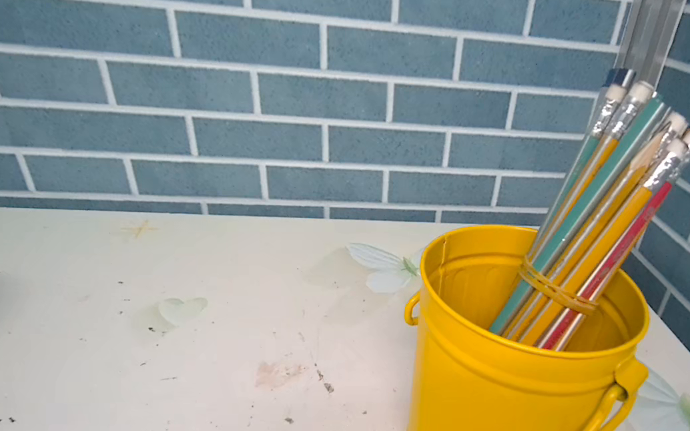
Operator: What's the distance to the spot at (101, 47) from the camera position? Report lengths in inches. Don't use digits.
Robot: Eighteen inches.
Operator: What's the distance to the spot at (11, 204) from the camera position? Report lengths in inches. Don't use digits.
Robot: Twenty-one inches.
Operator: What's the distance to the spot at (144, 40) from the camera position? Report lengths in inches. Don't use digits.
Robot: Eighteen inches.
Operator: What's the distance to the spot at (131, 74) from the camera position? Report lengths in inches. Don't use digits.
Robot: Eighteen inches.
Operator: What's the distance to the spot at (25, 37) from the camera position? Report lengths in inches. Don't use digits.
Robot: Eighteen inches.
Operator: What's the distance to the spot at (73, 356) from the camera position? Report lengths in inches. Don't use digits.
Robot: Twelve inches.
